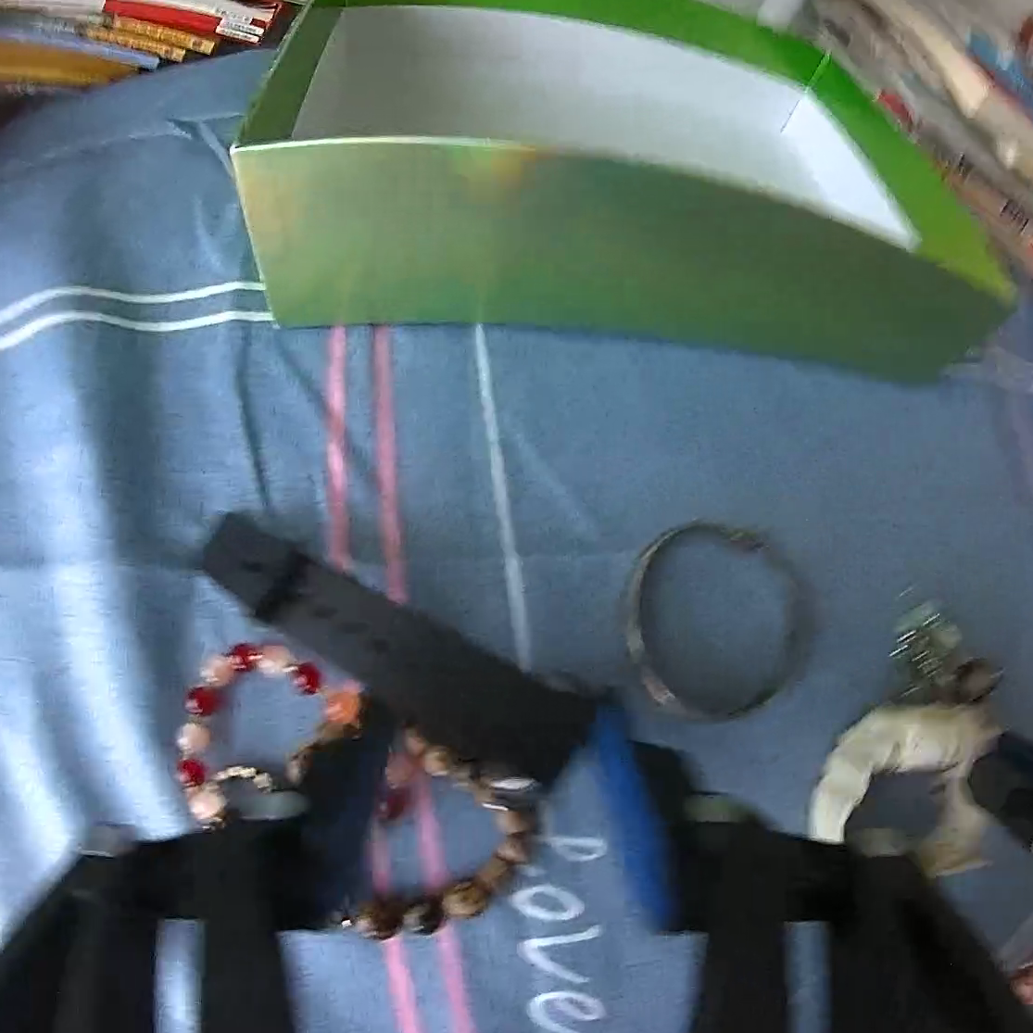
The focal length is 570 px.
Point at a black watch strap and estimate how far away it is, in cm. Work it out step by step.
Pixel: (468, 700)
Edge pixels: (370, 692), (413, 611)
Span in the image = √((413 − 370)² + (692 − 611)²) = 92 px
Actual span ≈ 2.0 cm
Depth = focal length × actual span / span in the image = 570 × 2.0 / 92 = 12.4 cm
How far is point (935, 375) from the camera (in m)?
0.191
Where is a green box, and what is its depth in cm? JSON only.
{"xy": [457, 144], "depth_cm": 10.2}
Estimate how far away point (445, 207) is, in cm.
12.2
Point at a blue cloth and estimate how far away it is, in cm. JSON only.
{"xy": [112, 416], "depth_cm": 14.6}
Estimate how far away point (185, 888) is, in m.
0.068
